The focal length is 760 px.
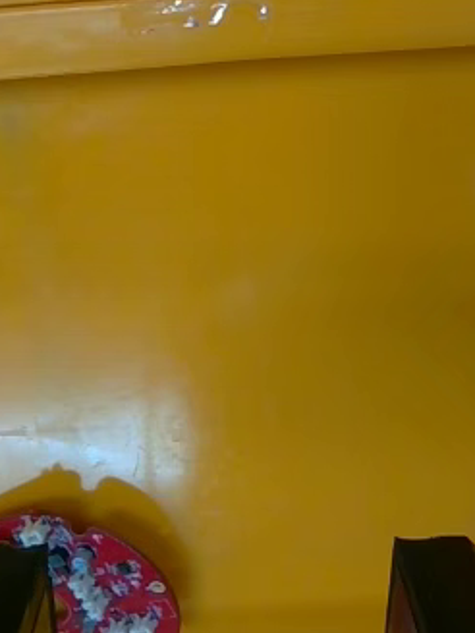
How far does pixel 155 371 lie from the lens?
27.0 cm

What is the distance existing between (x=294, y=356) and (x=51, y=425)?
9.2 centimetres

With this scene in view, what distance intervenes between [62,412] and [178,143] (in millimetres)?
109

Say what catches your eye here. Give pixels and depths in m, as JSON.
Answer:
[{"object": "circuit board", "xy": [74, 585], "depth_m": 0.300}]

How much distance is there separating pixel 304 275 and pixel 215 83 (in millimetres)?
70

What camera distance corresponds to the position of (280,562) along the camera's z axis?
31.4cm

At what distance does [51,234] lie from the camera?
0.803 ft

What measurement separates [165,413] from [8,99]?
0.402 ft

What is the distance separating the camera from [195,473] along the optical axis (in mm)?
292

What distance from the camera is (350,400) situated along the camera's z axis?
277 mm

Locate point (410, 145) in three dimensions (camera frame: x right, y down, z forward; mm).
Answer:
(54, -53, 232)

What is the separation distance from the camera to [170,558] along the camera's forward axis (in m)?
0.31

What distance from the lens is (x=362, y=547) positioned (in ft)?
1.02

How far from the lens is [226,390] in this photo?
0.901 feet

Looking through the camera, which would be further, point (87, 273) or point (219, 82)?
point (87, 273)

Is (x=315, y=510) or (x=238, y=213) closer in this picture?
(x=238, y=213)

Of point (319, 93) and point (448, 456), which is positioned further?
point (448, 456)

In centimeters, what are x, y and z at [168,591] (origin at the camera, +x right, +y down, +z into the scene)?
(-2.6, 10.2, 30.0)
